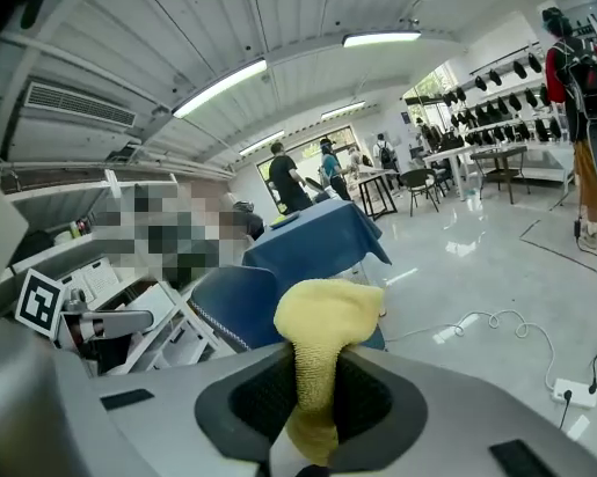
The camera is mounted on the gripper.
> Does the gap between the lens and the spot at pixel (278,97) exceed 490 cm?
(A) Yes
(B) No
(B)
> If I'm looking through this camera, how far away is the spot at pixel (314,411)?
(A) 8 cm
(B) 16 cm
(A)
> If I'm looking through this camera, how far away is the spot at pixel (308,233)?
(A) 135 cm
(B) 210 cm
(C) 86 cm
(D) 55 cm
(C)
> From where the camera stands, is the spot at pixel (199,300) or the spot at pixel (269,235) closer?
(A) the spot at pixel (269,235)
(B) the spot at pixel (199,300)
(B)
